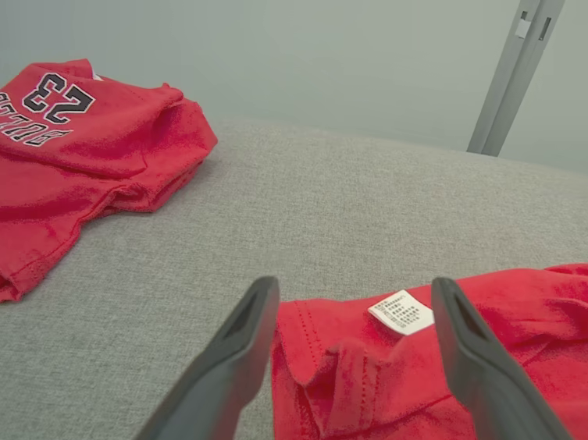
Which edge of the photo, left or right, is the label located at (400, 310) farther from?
left

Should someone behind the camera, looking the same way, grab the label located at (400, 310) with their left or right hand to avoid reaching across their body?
right

